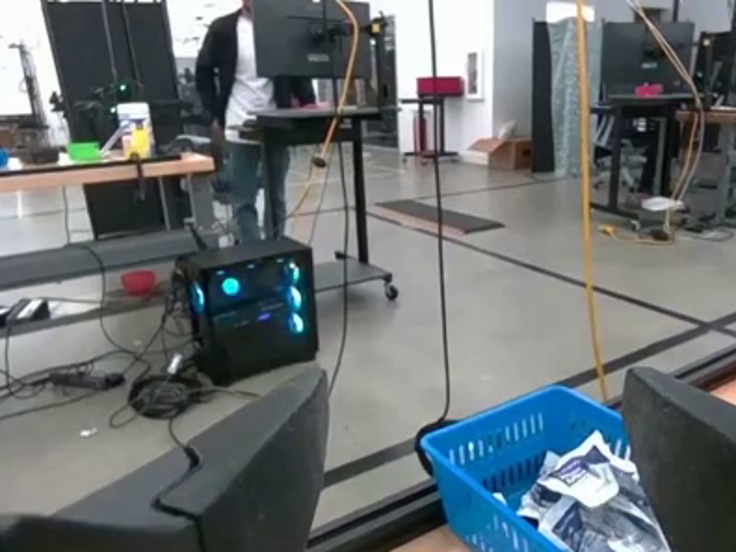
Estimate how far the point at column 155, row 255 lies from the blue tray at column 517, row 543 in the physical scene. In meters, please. 1.99m
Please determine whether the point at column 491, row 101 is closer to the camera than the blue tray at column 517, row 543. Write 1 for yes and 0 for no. 0
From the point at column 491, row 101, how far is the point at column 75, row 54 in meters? 3.39m
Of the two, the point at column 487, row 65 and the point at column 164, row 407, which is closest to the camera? The point at column 164, row 407
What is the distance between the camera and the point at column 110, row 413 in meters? 2.05m
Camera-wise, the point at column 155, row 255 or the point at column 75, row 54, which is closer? The point at column 155, row 255
